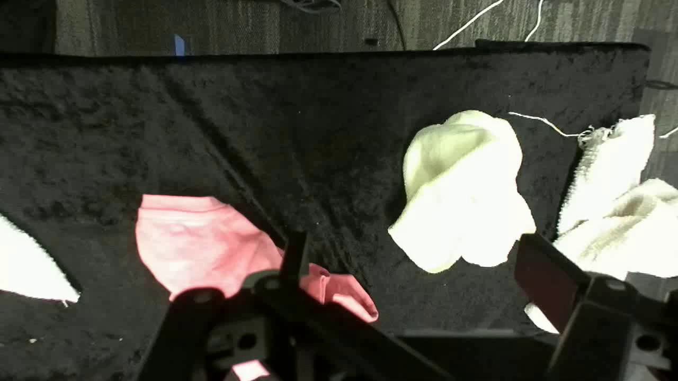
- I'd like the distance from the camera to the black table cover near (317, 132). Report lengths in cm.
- Its depth is about 35.9 cm.
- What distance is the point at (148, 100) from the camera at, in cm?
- It's about 32.1 cm away.
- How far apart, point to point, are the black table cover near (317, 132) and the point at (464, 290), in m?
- I'd say 0.255 m.
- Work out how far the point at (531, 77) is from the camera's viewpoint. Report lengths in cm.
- I'd estimate 38.8 cm.
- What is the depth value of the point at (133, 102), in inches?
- Looks like 12.6 in.
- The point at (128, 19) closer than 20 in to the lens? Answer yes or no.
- No.
